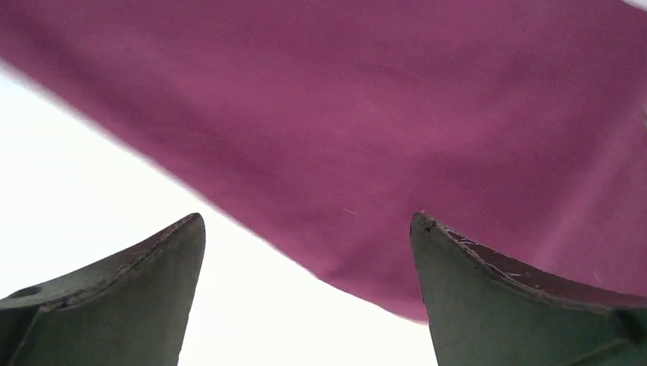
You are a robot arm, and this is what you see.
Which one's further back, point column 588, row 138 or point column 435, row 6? point column 588, row 138
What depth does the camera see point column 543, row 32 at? around 27.2 cm
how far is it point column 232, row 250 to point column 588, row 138 around 28.7 cm
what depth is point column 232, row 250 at around 24.1 cm
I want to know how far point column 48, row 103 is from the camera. around 18.5 cm
